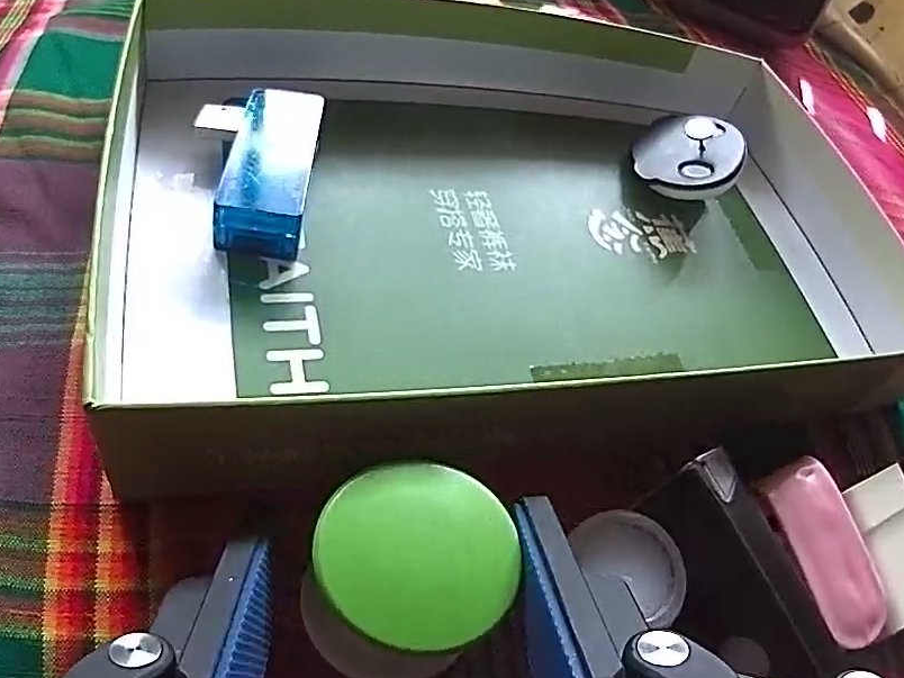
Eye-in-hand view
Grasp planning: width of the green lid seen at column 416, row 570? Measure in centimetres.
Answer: 3.3 cm
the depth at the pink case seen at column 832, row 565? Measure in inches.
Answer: 4.9 in
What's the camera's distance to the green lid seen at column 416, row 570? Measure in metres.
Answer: 0.101 m
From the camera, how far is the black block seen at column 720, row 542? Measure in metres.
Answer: 0.121 m
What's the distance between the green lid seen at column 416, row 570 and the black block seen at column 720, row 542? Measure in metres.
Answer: 0.064 m
